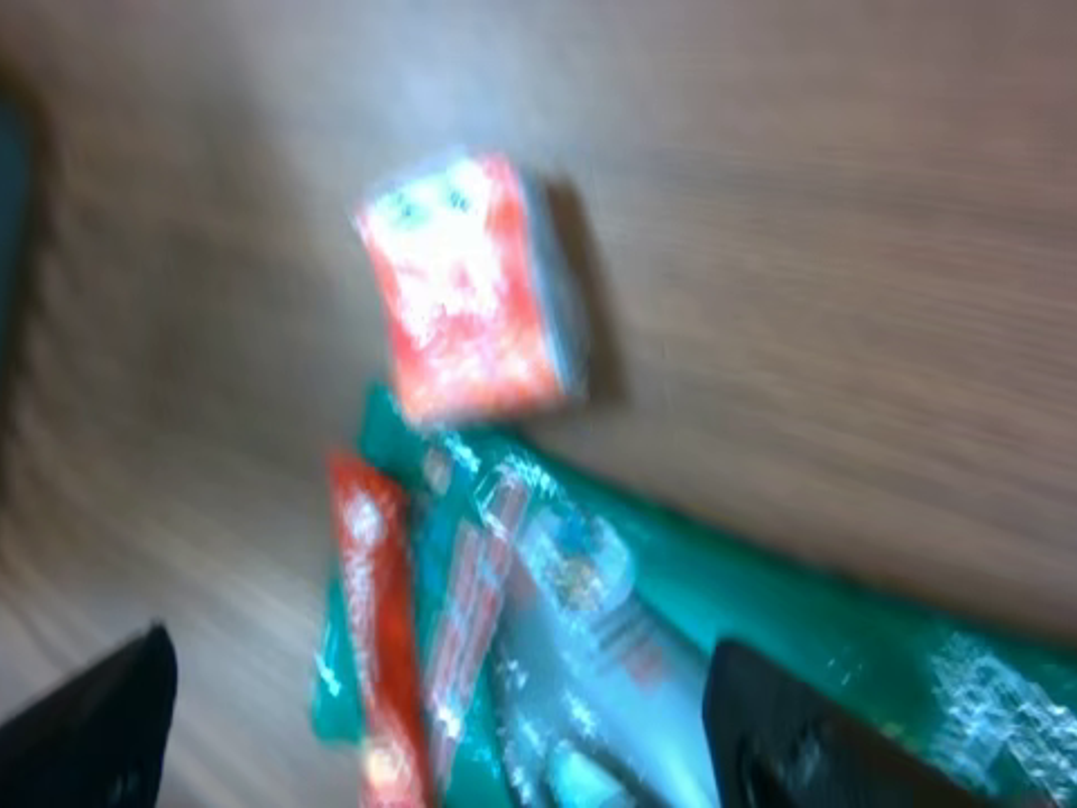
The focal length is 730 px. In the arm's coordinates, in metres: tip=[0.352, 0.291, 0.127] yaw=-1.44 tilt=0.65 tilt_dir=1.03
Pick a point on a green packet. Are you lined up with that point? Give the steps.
Green packet: at (1033, 719)
Spot straight below the gripper: (681, 506)
Offset right in the picture ≈ 0.082 m
Offset up in the picture ≈ -0.039 m
Picture right, in the arm's axes = (cos(yaw), sin(yaw)) = (cos(-1.44), sin(-1.44)) = (0.130, -0.991)
Picture up, in the arm's axes = (-sin(yaw), cos(yaw)) = (0.991, 0.130)
Move = offset right · picture right + offset up · picture up = 0.082 · (0.130, -0.991) + (-0.039) · (0.991, 0.130) = (-0.028, -0.086) m
Target = tip + move = (0.352, 0.291) + (-0.028, -0.086) = (0.324, 0.205) m
Distance to move = √((-0.028)² + (-0.086)²) = 0.090 m
Lined up (within 0.02 m)? 0.090 ≥ 0.02, so no
